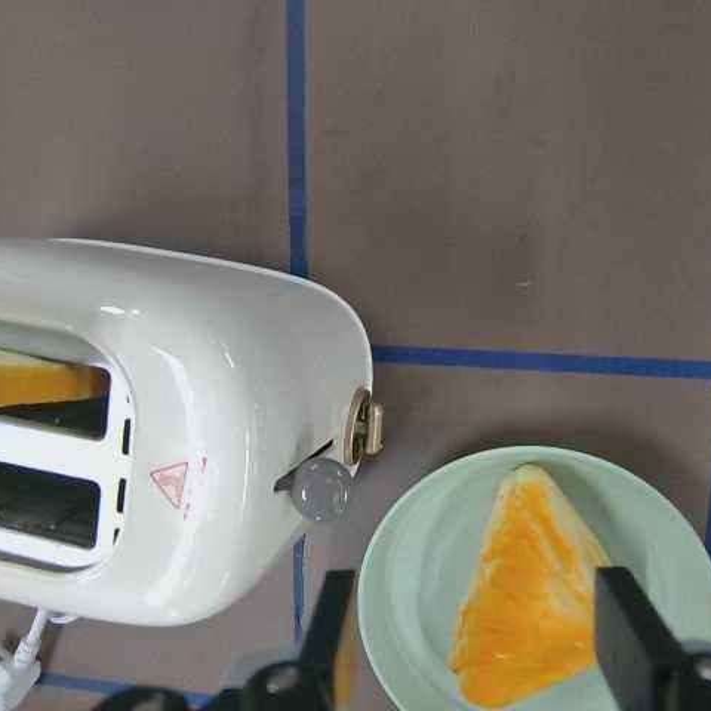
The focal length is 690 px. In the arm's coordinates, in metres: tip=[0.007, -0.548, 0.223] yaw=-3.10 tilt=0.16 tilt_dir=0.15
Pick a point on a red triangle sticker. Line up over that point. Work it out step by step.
Red triangle sticker: at (169, 477)
Spot straight below the gripper: (511, 405)
Gap right in the image ≈ -0.111 m
Gap up in the image ≈ 0.008 m, ignoring height (the point only appears below the landing spot because of the viewpoint)
Image right, in the arm's axes = (cos(yaw), sin(yaw)) = (cos(-3.10), sin(-3.10)) = (-0.999, -0.042)
Image up, in the arm's axes = (-sin(yaw), cos(yaw)) = (0.042, -0.999)
Move = gap right * image right + gap up * image up = -0.111 * (-0.999, -0.042) + 0.008 * (0.042, -0.999) = (0.111, -0.003) m
Target = tip + move = (0.007, -0.548) + (0.111, -0.003) = (0.118, -0.551) m
Length of the move = sqrt(0.111^2 + (-0.003)^2) = 0.111 m
Lined up already (within 0.02 m)? 0.111 >= 0.02, so no
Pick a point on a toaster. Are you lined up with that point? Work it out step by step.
Toaster: at (135, 504)
Spot straight below the gripper: (511, 405)
Gap right in the image ≈ -0.125 m
Gap up in the image ≈ -0.003 m
Image right, in the arm's axes = (cos(yaw), sin(yaw)) = (cos(-3.10), sin(-3.10)) = (-0.999, -0.042)
Image up, in the arm's axes = (-sin(yaw), cos(yaw)) = (0.042, -0.999)
Move = gap right * image right + gap up * image up = -0.125 * (-0.999, -0.042) + (-0.003) * (0.042, -0.999) = (0.125, 0.008) m
Target = tip + move = (0.007, -0.548) + (0.125, 0.008) = (0.132, -0.540) m
Length of the move = sqrt(0.125^2 + 0.008^2) = 0.125 m
Lined up (within 0.02 m)? 0.125 >= 0.02, so no
